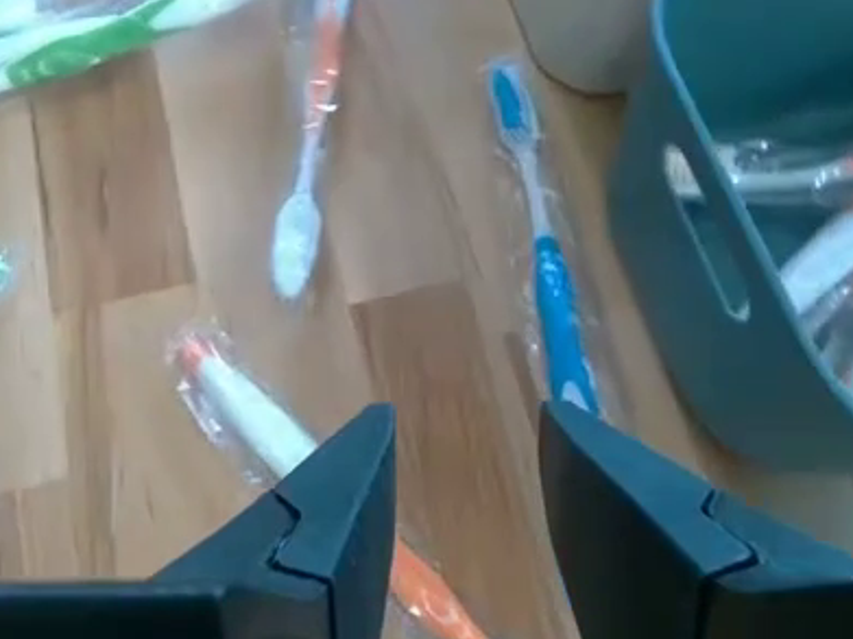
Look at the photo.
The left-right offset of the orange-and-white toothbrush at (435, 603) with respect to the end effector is 0.4 cm to the left.
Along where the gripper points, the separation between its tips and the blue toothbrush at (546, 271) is 11.9 cm.
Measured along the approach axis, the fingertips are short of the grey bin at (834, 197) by 12.6 cm.
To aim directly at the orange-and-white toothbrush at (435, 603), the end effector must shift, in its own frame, down.
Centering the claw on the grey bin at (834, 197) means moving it 12.3 cm to the right and 1.0 cm up.
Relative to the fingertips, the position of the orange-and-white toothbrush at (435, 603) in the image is lower.
